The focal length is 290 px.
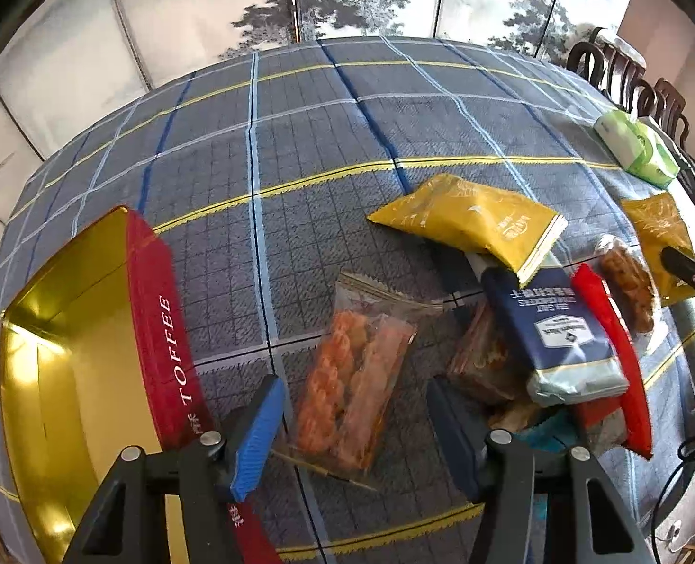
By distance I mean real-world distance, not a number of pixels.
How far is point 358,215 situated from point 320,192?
33mm

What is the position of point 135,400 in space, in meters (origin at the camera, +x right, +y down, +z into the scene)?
(-0.128, 0.067, 0.130)

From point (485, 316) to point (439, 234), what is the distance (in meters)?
0.05

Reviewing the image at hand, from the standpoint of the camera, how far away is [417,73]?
0.28m

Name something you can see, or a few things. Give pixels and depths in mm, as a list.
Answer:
- yellow packet (472, 221): 128 mm
- navy packet (557, 334): 94 mm

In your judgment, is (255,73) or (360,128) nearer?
(360,128)

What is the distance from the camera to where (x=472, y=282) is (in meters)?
0.16

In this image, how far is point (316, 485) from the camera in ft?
0.37

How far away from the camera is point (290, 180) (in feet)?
0.64

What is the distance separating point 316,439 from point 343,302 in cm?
6.6

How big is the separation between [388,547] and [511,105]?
1.363 ft

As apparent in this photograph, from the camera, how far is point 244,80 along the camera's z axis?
0.29 metres

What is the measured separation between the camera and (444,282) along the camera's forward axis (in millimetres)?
158

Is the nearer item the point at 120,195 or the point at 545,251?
the point at 545,251

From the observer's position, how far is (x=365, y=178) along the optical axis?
194 millimetres

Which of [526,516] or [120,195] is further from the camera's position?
[120,195]

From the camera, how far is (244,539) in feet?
0.27

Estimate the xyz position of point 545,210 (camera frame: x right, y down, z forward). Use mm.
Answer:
(113, -44, 137)
